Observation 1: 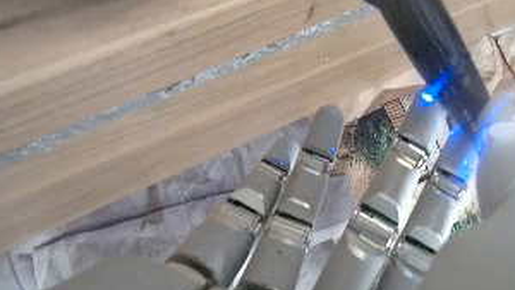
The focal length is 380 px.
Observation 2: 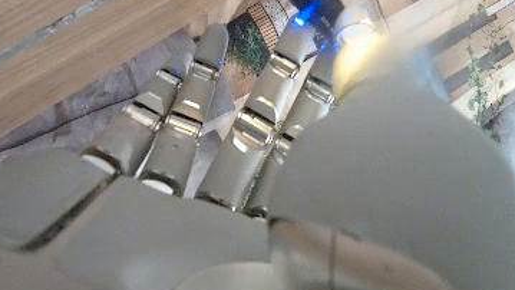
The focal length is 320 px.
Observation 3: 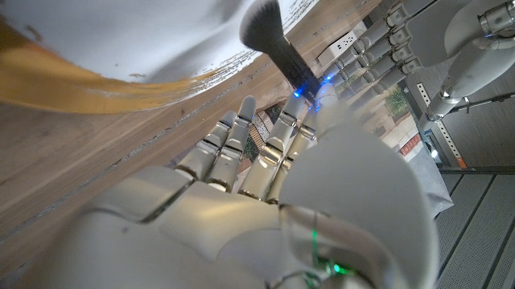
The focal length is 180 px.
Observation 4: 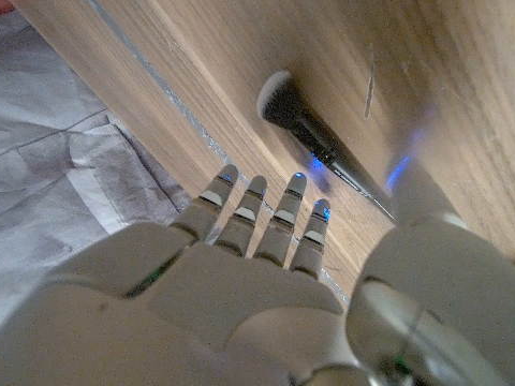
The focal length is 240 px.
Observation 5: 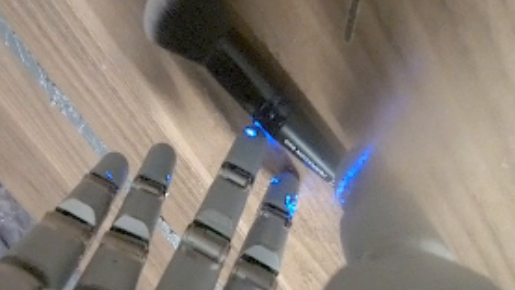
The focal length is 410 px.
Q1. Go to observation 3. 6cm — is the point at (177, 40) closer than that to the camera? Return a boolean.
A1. false

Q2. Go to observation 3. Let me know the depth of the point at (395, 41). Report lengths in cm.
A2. 22.6cm

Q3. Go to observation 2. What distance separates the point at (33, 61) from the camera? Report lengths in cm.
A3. 28.7cm

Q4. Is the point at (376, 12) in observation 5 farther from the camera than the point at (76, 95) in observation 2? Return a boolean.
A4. false

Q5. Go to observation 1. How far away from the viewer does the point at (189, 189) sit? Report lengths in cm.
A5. 56.7cm

